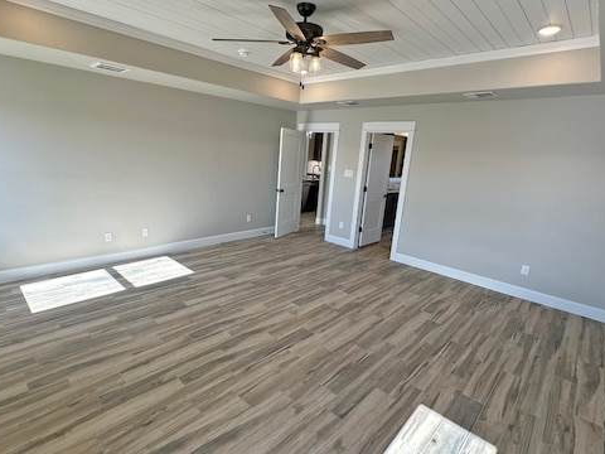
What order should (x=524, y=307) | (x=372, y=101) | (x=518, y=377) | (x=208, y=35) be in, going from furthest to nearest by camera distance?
(x=372, y=101) > (x=524, y=307) > (x=208, y=35) > (x=518, y=377)

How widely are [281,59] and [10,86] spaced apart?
2.84m

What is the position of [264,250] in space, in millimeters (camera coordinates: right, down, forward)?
(-664, 396, 5637)

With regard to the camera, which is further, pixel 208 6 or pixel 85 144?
pixel 85 144

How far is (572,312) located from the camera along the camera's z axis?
409 cm

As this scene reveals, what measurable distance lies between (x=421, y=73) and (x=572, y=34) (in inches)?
58.2

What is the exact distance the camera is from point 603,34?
80.1 inches

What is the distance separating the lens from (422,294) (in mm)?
4305

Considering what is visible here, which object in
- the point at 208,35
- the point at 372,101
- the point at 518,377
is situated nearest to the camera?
the point at 518,377

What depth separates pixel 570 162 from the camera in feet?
12.9

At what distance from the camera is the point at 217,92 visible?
16.0ft

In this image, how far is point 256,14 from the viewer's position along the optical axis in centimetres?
289

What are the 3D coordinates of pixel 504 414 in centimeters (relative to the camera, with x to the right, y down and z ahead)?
(138, 128, 234)

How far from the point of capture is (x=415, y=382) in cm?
259

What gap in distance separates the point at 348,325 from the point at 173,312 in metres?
1.78

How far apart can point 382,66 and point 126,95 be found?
334 cm

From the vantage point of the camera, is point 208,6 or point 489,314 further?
point 489,314

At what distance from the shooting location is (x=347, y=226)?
626 cm

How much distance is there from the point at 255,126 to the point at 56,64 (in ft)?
9.87

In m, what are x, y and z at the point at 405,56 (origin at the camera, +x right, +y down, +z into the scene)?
(1.19, -1.99, 3.93)

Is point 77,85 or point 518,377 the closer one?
point 518,377

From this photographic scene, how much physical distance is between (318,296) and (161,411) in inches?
86.8

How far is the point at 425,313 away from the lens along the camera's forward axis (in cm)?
378
